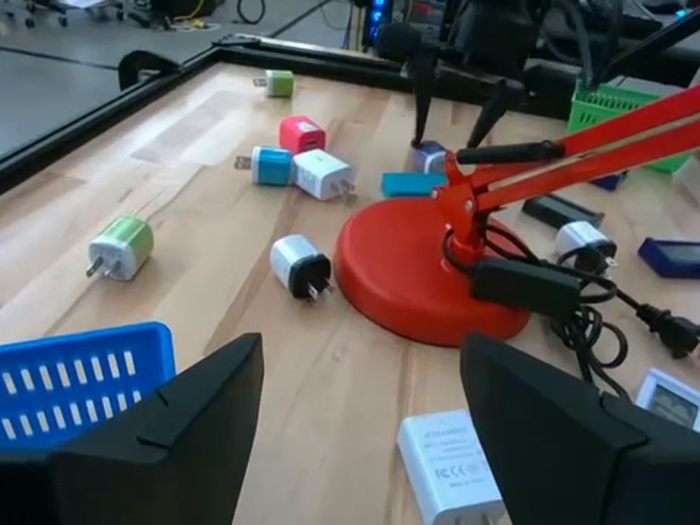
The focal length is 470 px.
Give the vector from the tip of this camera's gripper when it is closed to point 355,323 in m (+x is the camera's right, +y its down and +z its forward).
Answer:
(-0.001, 0.020, 0.200)

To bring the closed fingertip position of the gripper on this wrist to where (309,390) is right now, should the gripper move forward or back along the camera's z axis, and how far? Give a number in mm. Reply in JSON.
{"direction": "forward", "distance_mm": 151}

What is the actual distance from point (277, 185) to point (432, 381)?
243 millimetres

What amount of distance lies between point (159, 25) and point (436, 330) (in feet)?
14.312

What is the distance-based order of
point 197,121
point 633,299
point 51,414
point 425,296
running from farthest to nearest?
1. point 197,121
2. point 633,299
3. point 425,296
4. point 51,414

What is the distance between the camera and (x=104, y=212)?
14.73 inches

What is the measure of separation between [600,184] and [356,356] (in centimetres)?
37.2

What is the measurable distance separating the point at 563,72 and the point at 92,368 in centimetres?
44.3

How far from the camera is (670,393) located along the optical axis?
0.275 m

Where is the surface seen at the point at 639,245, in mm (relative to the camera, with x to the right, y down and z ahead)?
(254, -15, 428)

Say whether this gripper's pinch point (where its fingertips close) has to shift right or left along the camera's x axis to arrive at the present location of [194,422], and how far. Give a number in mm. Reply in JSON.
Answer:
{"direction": "left", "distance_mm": 25}

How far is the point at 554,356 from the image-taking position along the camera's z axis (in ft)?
1.009

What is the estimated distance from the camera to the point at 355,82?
70.2cm

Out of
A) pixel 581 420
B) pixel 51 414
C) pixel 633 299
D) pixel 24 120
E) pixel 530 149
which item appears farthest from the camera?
pixel 24 120

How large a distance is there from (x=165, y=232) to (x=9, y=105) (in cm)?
278.1

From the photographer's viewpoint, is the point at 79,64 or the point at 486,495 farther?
the point at 79,64

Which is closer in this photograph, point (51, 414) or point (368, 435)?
point (51, 414)

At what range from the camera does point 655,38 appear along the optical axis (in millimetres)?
603

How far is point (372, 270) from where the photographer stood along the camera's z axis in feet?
1.023

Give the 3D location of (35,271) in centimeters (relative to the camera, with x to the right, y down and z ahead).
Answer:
(-21.4, 0.6, 30.7)

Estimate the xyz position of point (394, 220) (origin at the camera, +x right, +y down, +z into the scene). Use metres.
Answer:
(0.033, -0.031, 0.359)

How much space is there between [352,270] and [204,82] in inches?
17.94

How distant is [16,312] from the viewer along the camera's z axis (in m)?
0.277

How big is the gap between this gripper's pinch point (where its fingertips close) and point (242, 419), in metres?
0.035

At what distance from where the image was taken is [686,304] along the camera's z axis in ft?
1.209

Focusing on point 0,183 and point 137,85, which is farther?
point 137,85

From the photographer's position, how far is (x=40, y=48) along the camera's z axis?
10.199 feet
